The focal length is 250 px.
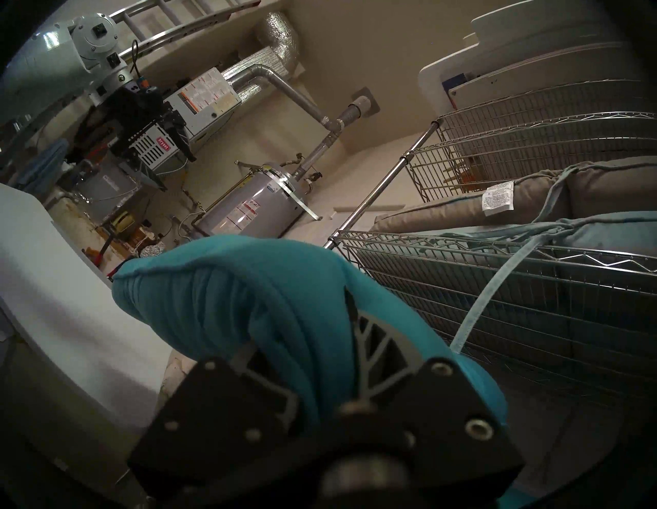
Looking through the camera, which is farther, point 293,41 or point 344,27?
point 293,41

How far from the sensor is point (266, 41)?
86.95 inches

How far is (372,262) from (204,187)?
7.576ft

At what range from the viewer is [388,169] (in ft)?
7.182

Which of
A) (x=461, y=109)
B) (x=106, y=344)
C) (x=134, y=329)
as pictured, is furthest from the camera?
(x=461, y=109)

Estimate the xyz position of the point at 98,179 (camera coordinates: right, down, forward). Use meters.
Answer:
(-1.655, -0.502, 1.544)

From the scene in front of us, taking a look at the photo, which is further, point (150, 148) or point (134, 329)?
point (150, 148)

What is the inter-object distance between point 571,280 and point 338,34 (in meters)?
2.769

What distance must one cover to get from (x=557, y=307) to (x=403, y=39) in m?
2.347

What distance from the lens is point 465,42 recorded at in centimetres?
68.7

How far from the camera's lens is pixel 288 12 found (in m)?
2.175

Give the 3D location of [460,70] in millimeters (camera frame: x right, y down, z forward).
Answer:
(454, -600, 738)

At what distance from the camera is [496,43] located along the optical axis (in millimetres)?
593

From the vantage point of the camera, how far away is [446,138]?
911 mm

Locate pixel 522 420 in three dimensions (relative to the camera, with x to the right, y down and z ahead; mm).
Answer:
(515, 451, 522)

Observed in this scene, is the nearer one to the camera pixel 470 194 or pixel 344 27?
pixel 470 194

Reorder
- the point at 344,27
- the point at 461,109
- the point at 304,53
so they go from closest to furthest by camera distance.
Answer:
the point at 461,109
the point at 344,27
the point at 304,53

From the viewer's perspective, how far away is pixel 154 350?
0.590m

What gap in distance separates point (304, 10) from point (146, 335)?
296.1 cm

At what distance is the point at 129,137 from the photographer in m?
0.334

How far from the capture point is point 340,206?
2.215 meters

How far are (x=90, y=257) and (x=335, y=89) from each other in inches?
108.60

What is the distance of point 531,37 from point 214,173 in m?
2.634
